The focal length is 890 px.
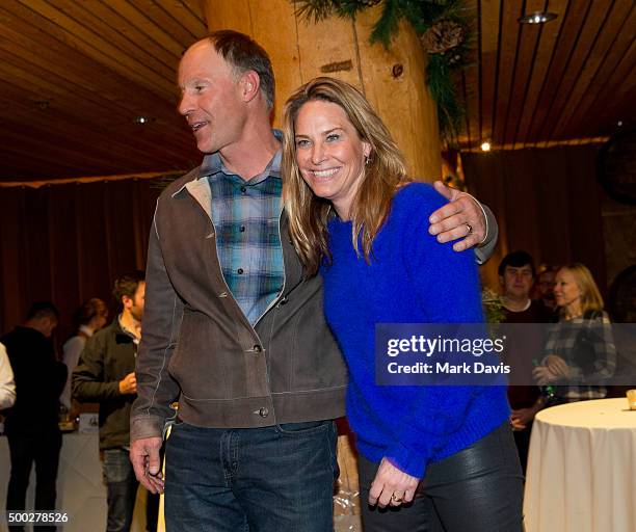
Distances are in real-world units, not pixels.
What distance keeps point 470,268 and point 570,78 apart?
19.0 ft

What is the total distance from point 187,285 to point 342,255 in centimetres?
40

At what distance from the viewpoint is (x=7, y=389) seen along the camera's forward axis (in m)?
3.97

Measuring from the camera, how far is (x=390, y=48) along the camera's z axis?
2.70m

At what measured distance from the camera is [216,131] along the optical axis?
1.99 meters

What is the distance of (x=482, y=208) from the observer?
1896 millimetres

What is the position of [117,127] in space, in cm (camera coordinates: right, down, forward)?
(-175, -122, 780)

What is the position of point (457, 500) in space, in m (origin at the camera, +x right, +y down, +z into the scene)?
(0.26, 0.44, 1.66)

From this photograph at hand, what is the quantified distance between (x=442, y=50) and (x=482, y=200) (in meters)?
7.68

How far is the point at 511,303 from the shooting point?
5.39 m

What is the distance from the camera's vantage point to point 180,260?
2.00m

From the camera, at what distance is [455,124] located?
3059 millimetres

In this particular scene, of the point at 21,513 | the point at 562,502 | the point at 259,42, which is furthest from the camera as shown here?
the point at 21,513

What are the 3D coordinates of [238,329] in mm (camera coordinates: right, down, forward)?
(-170, 137, 1900)

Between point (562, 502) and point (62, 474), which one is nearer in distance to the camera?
point (562, 502)

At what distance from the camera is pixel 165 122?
7.72m

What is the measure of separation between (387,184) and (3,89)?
5227mm

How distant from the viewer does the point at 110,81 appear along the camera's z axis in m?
6.27

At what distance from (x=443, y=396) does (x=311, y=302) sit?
0.42 meters

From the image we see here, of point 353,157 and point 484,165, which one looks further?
point 484,165

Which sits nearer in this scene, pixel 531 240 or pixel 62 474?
pixel 62 474

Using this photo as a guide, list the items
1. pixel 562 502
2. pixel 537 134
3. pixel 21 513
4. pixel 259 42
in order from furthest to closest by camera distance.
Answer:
pixel 537 134
pixel 21 513
pixel 562 502
pixel 259 42

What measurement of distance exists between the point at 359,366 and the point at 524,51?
5.00 meters
